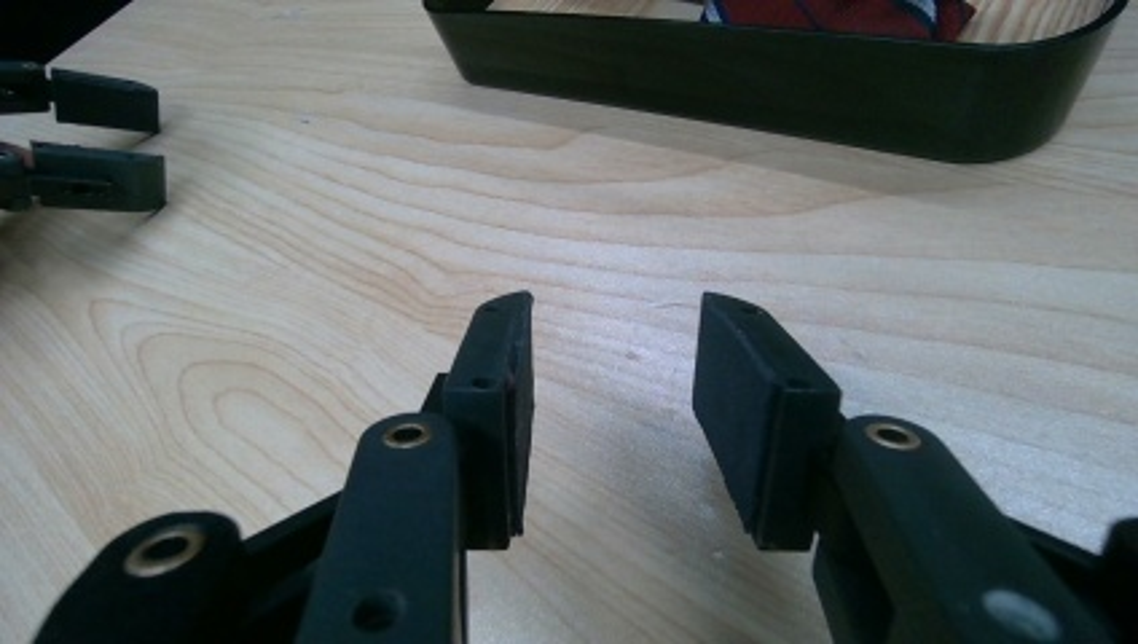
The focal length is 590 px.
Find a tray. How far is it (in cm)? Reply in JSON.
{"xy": [752, 81], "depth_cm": 15.1}
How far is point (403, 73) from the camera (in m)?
0.246
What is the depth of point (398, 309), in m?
0.166
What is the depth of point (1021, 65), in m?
0.114
